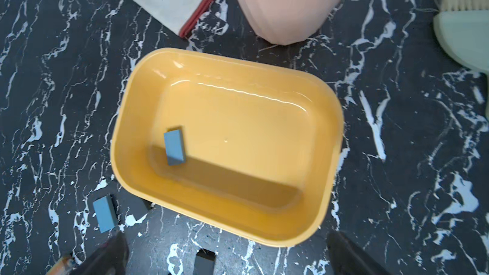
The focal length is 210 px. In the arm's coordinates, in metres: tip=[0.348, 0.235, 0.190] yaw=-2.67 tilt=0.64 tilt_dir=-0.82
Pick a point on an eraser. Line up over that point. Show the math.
Eraser: at (174, 145)
Going straight down, the gripper lands at: (259, 189)
Gap right in the image ≈ -0.113 m
Gap up in the image ≈ 0.052 m
Image right, in the arm's axes = (cos(yaw), sin(yaw)) = (cos(-2.67), sin(-2.67)) = (-0.891, -0.454)
Image up, in the arm's axes = (-sin(yaw), cos(yaw)) = (0.454, -0.891)
Move = gap right · image right + gap up · image up = -0.113 · (-0.891, -0.454) + 0.052 · (0.454, -0.891) = (0.124, 0.005) m
Goal = tip + move = (0.348, 0.235) + (0.124, 0.005) = (0.472, 0.240) m
Distance to move = √(0.124² + 0.005²) = 0.124 m
Lined up to begin with (within 0.02 m)? 0.124 ≥ 0.02, so no
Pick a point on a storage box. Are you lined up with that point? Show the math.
Storage box: at (129, 136)
Going straight down, the gripper lands at: (259, 189)
Gap right in the image ≈ -0.162 m
Gap up in the image ≈ 0.061 m
Image right, in the arm's axes = (cos(yaw), sin(yaw)) = (cos(-2.67), sin(-2.67)) = (-0.891, -0.454)
Image up, in the arm's axes = (-sin(yaw), cos(yaw)) = (0.454, -0.891)
Move = gap right · image right + gap up · image up = -0.162 · (-0.891, -0.454) + 0.061 · (0.454, -0.891) = (0.172, 0.019) m
Goal = tip + move = (0.348, 0.235) + (0.172, 0.019) = (0.520, 0.254) m
Distance to move = √(0.172² + 0.019²) = 0.173 m
Lined up (within 0.02 m)? 0.173 ≥ 0.02, so no
